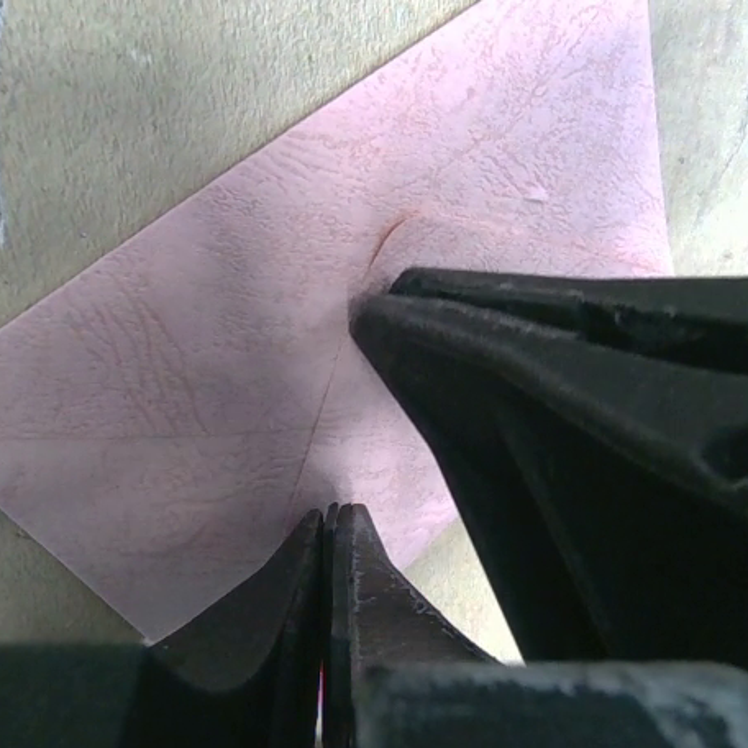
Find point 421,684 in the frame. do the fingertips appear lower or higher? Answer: higher
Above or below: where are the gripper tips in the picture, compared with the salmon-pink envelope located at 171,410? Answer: below
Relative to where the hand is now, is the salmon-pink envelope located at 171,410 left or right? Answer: left
